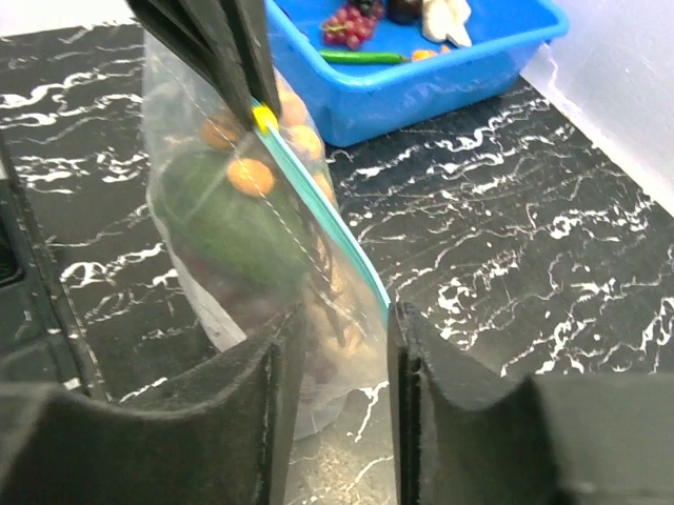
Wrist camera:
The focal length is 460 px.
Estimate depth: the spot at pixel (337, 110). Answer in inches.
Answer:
20.0 in
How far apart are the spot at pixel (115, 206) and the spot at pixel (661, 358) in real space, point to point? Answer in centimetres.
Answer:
61.1 cm
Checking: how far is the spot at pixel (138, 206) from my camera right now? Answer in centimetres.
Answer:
49.2 cm
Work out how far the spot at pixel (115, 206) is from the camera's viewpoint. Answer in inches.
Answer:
19.2 in
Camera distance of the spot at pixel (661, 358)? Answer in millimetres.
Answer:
475 mm
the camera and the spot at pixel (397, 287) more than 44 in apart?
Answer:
nope
